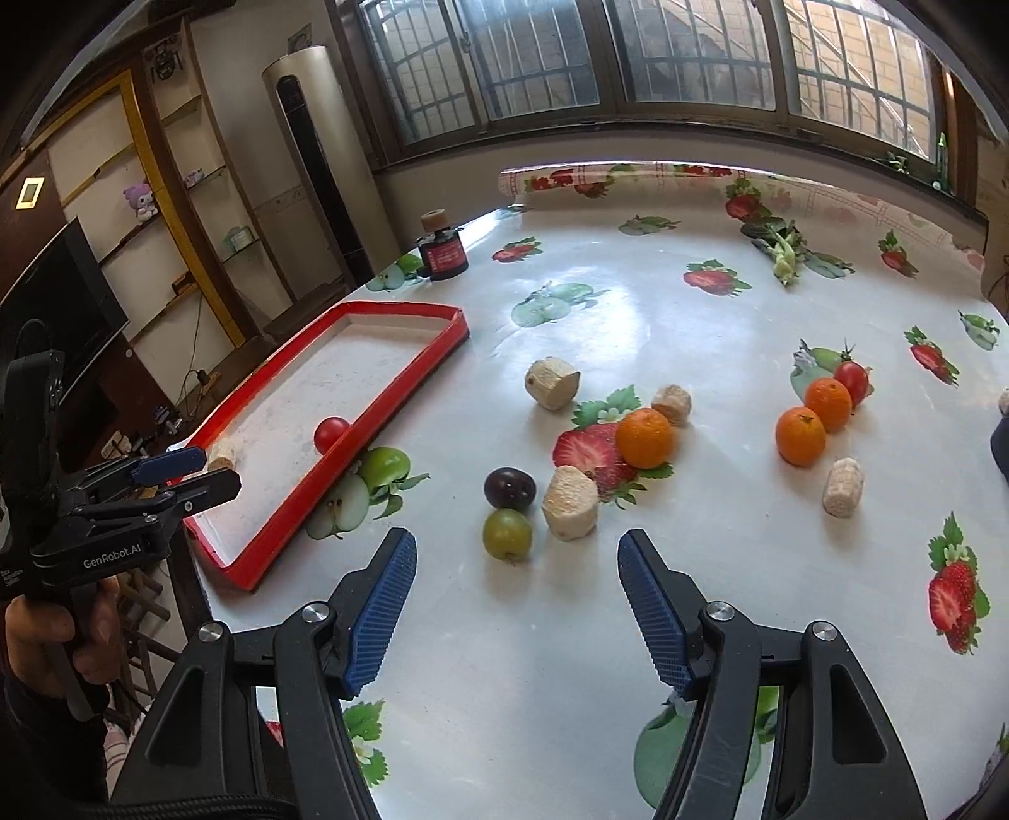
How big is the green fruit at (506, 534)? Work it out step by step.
Actual size ≈ 2.6 cm
Edge pixels: (502, 559), (512, 510)
Apparent size = √((512 − 502)² + (559 − 510)²) = 50 px
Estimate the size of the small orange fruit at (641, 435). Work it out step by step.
Actual size ≈ 3.4 cm
Edge pixels: (626, 416), (664, 462)
Apparent size = √((664 − 626)² + (462 − 416)²) = 60 px
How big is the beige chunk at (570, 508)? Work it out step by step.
Actual size ≈ 3.5 cm
Edge pixels: (558, 537), (584, 475)
Apparent size = √((584 − 558)² + (537 − 475)²) = 67 px
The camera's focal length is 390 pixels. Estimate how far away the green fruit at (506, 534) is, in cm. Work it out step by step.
Distance = focal length × actual size ÷ apparent size = 390 × 2.6 ÷ 50 = 20.3 cm
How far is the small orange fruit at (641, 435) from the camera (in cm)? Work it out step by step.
Distance = focal length × actual size ÷ apparent size = 390 × 3.4 ÷ 60 = 22.1 cm
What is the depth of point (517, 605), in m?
0.183
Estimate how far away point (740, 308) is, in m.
0.307
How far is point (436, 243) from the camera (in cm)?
44.9
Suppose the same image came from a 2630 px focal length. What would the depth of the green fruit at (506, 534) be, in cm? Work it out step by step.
Distance = focal length × actual size ÷ apparent size = 2630 × 2.6 ÷ 50 = 136.8 cm
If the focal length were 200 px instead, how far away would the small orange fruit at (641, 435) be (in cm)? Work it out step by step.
Distance = focal length × actual size ÷ apparent size = 200 × 3.4 ÷ 60 = 11.3 cm
